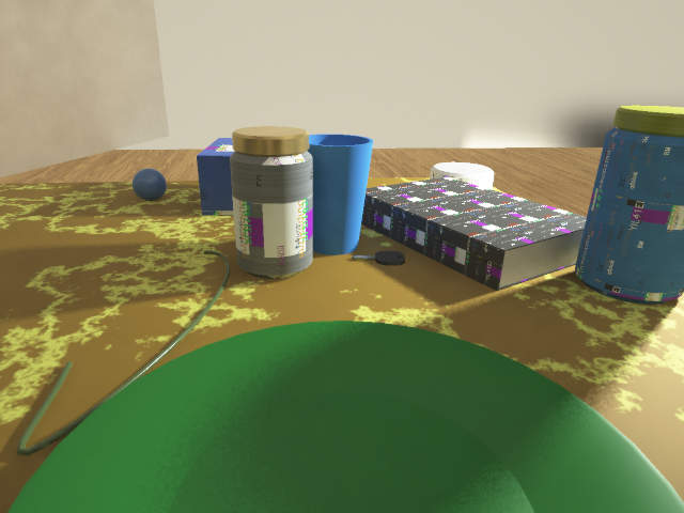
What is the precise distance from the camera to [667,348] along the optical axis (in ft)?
1.010

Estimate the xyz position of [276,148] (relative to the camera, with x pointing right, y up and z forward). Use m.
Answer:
(-0.048, 0.080, 0.348)

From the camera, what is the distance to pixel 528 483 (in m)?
0.200

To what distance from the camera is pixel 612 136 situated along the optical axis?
350 millimetres

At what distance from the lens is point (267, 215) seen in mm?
364

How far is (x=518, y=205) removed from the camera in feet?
1.585

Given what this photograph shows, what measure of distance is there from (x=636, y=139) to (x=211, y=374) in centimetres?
32.1

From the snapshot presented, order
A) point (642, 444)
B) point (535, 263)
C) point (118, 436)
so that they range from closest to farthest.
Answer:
point (118, 436) → point (642, 444) → point (535, 263)

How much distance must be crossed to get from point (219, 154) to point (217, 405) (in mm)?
350

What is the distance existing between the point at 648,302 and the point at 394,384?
233 millimetres

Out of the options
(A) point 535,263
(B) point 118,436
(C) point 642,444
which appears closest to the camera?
(B) point 118,436

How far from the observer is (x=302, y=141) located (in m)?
0.361

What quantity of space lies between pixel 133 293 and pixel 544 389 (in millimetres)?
292

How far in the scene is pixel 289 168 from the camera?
0.355 m

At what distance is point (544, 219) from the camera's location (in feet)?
1.450

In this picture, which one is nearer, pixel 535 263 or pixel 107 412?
pixel 107 412

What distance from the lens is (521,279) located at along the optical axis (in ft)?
1.302

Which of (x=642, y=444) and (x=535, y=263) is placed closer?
(x=642, y=444)

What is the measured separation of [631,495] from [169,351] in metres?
0.246

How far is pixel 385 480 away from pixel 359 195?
0.885 ft

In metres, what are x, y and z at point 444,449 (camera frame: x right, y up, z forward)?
(0.047, -0.089, 0.218)

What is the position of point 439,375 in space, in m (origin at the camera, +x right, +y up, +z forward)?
(0.054, -0.065, 0.259)
